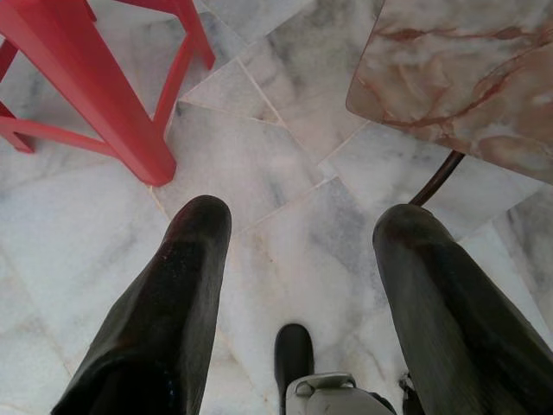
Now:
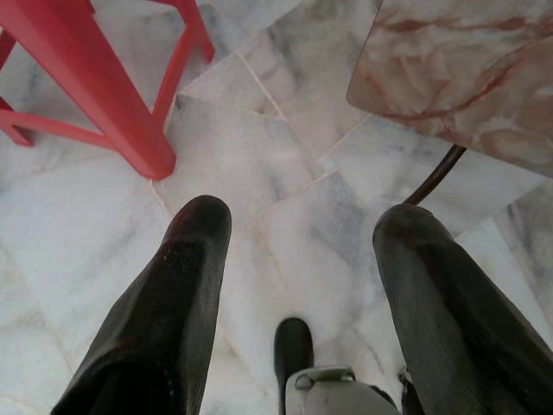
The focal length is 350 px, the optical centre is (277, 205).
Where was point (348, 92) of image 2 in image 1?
[347, 99]
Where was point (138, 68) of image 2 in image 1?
[139, 75]
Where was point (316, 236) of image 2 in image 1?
[316, 242]
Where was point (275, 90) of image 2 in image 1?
[274, 96]
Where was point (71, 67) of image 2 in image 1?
[73, 75]
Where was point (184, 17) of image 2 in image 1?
[185, 25]
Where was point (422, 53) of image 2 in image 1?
[420, 61]
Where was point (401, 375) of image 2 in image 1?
[402, 381]
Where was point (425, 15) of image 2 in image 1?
[423, 24]
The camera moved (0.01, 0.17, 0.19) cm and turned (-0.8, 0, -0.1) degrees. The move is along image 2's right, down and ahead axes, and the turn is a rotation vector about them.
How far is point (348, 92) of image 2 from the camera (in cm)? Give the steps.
In image 1: (347, 99)
Lens distortion: small
Corrected for the turn = (347, 99) rotated by (0.8, 0, 0.1) degrees = (347, 94)
Shift in y = 94 - 92 = 2 px, too small to triangulate
Depth ~ 47.5 cm
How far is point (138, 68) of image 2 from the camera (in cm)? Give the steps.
In image 1: (139, 75)
Lens distortion: small
Corrected for the turn = (139, 75) rotated by (0.8, 0, 0.1) degrees = (138, 69)
Shift in y = 69 - 68 = 1 px, too small to triangulate
Depth ~ 76.2 cm
